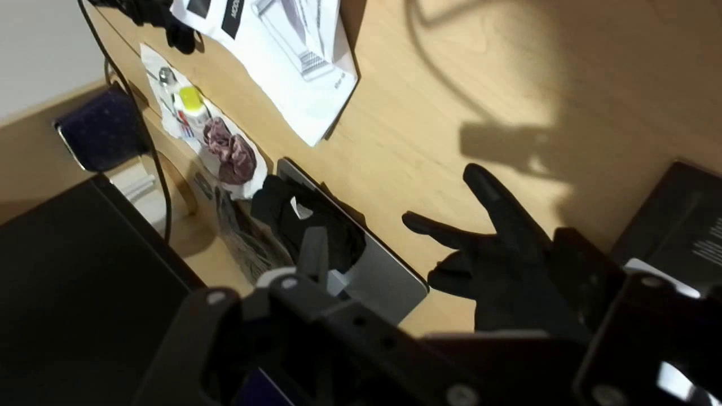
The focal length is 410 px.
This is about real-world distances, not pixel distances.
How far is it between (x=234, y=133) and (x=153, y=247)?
0.18 meters

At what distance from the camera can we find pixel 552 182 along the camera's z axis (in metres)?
0.28

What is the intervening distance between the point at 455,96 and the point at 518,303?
5.92 inches

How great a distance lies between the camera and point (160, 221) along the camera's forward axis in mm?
862

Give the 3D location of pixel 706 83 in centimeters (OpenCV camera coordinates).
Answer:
(15.9, -5.6, 19.2)

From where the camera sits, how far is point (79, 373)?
40.6cm

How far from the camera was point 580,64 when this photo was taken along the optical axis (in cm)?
22.6

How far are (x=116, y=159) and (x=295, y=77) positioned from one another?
556mm

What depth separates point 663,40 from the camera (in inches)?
7.68

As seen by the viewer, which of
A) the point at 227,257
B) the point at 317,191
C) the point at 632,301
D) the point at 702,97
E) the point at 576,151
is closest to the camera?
the point at 632,301

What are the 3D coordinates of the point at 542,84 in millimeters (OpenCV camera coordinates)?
(107, -71, 247)

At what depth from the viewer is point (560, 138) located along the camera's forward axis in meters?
0.26

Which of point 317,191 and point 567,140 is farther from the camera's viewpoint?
point 317,191

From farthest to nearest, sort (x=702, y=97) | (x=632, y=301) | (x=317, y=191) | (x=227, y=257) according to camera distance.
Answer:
(x=227, y=257) > (x=317, y=191) > (x=702, y=97) > (x=632, y=301)

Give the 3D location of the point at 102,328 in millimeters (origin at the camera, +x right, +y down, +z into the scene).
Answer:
(-267, 128, 425)

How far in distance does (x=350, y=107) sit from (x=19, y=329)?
15.38 inches

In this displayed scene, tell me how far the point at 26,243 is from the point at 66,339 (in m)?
0.11

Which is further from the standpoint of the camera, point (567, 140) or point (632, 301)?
point (567, 140)

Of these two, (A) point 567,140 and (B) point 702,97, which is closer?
(B) point 702,97

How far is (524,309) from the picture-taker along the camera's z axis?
275 millimetres

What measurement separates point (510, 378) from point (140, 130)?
2.758 feet

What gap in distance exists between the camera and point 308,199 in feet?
1.59

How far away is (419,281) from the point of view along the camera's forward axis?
17.97 inches
